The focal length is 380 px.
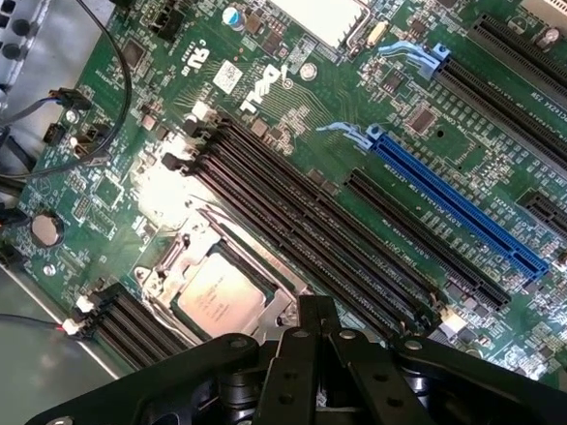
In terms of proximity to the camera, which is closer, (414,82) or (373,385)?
(373,385)

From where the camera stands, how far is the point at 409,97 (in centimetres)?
17.0

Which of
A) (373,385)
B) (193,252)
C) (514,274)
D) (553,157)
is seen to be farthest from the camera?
(193,252)

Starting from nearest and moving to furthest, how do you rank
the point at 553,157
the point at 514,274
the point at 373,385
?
1. the point at 373,385
2. the point at 553,157
3. the point at 514,274

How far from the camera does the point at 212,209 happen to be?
8.10 inches

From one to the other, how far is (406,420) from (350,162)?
5.05 inches

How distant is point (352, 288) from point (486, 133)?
9.3cm

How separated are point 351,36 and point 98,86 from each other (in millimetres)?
143

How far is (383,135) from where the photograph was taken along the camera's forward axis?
0.166 m

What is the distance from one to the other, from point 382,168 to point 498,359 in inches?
4.18

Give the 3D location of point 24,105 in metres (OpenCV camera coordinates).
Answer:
(-0.169, -0.070, 0.245)

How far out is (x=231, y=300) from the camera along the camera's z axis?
20.4 centimetres

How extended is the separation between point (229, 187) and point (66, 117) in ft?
0.366

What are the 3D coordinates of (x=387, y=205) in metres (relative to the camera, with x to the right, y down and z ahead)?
(0.047, -0.003, 0.171)

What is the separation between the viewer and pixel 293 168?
0.190 meters

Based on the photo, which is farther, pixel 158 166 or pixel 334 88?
pixel 158 166

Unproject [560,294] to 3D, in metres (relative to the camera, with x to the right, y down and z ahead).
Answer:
(0.123, 0.036, 0.167)

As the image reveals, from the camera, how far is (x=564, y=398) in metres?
0.082

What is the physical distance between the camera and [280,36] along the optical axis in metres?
0.181

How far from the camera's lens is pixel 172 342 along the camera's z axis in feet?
0.739

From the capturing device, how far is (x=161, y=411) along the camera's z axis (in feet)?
0.276

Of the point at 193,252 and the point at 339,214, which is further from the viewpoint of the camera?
the point at 193,252

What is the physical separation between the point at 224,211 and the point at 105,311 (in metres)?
0.104
